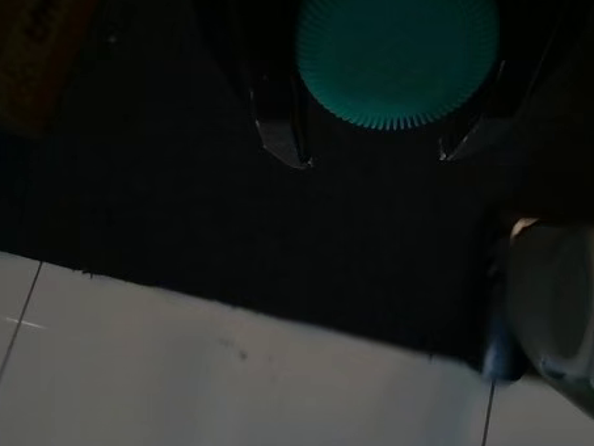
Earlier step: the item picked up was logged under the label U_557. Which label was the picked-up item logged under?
U_557

Not the pixel distance, the real one: how far is the teal ribbed cap at <399, 16> from pixel <243, 41>?
approximately 2.1 cm

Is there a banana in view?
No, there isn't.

I'm trying to tell which is farther from the camera, pixel <464, 49> or pixel <180, 264>.
pixel <180, 264>

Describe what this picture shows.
A dim view of a dark surface beside pale floor tiles, with a round ridged teal object near two dark gripper fingers, an orange-brown item at the upper left and a greyish object at the right.

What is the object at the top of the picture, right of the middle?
It is a round teal object with a ridged edge, like a cap or a cupcake liner.

From where this photo was taken, how far away is the teal ribbed cap at <399, 16>?
approximately 6.9 cm

